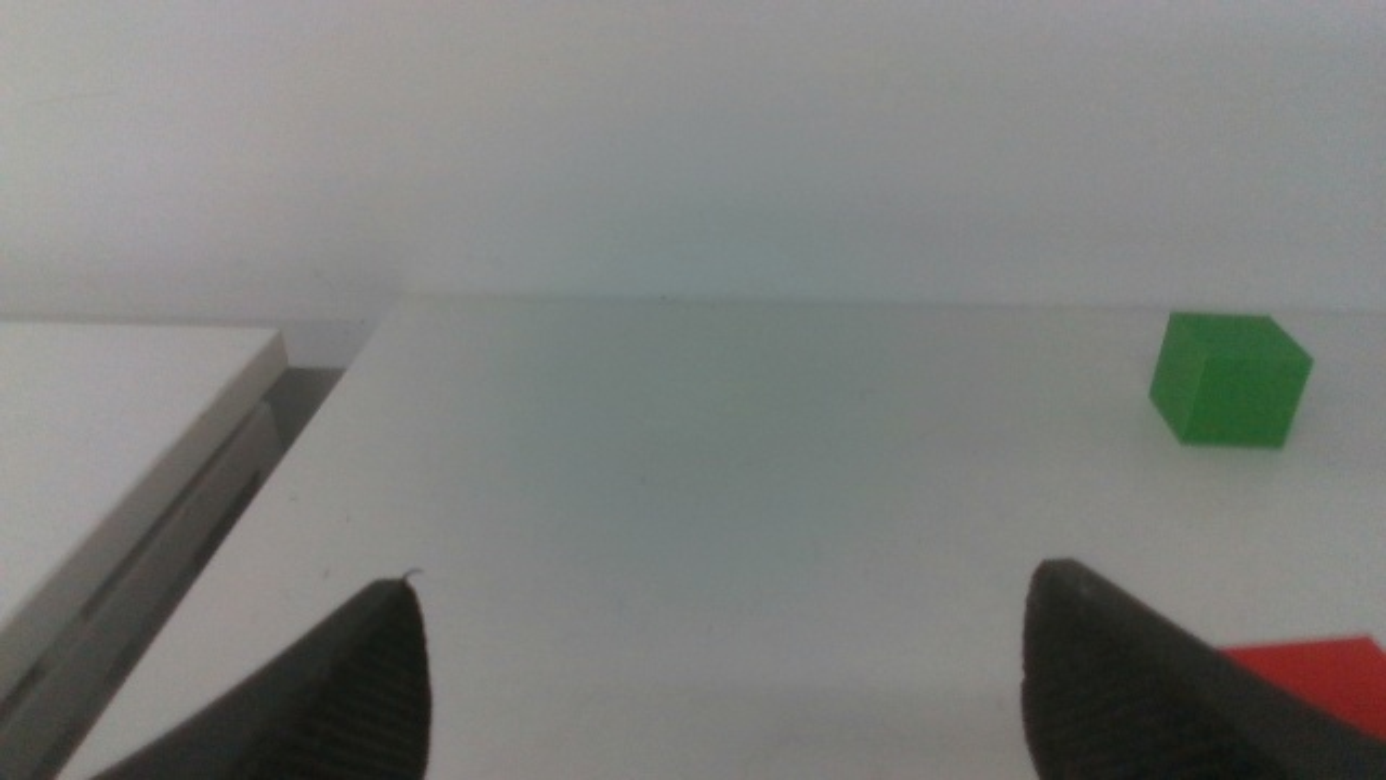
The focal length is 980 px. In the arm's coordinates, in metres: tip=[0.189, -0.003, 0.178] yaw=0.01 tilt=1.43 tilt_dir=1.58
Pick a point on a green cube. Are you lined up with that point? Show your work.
Green cube: pixel (1231, 380)
Spot straight below the gripper: below the picture
Gap right in the picture ≈ 0.258 m
Gap up in the picture ≈ 0.319 m
Picture right, in the arm's axes = (cos(yaw), sin(yaw)) = (cos(0.01), sin(0.01)) = (1.000, 0.010)
Picture up, in the arm's axes = (-sin(yaw), cos(yaw)) = (-0.010, 1.000)
Move = gap right × picture right + gap up × picture up = 0.258 × (1.000, 0.010) + 0.319 × (-0.010, 1.000) = (0.255, 0.322) m
Goal = tip + move = (0.189, -0.003) + (0.255, 0.322) = (0.444, 0.319) m
Length of the move = √(0.255² + 0.322²) = 0.411 m
Lined up (within 0.02 m)? 0.411 ≥ 0.02, so no
